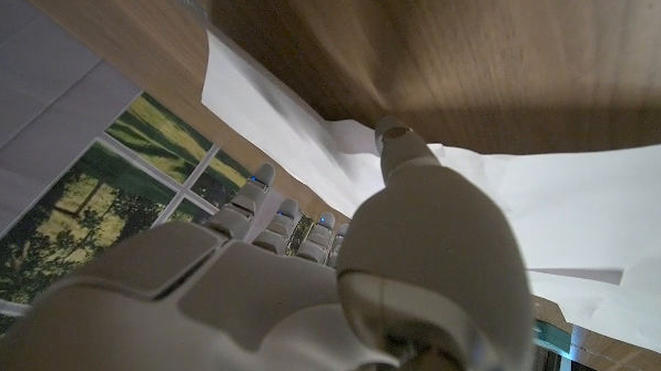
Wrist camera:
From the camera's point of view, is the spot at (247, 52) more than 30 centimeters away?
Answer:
no
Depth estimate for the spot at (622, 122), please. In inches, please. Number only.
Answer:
3.9
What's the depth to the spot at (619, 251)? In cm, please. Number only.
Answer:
15.1
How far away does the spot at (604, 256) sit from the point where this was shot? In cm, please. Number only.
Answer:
16.1
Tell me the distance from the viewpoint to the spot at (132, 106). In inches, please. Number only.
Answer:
13.9
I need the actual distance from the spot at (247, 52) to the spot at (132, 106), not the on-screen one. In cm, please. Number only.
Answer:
27.5
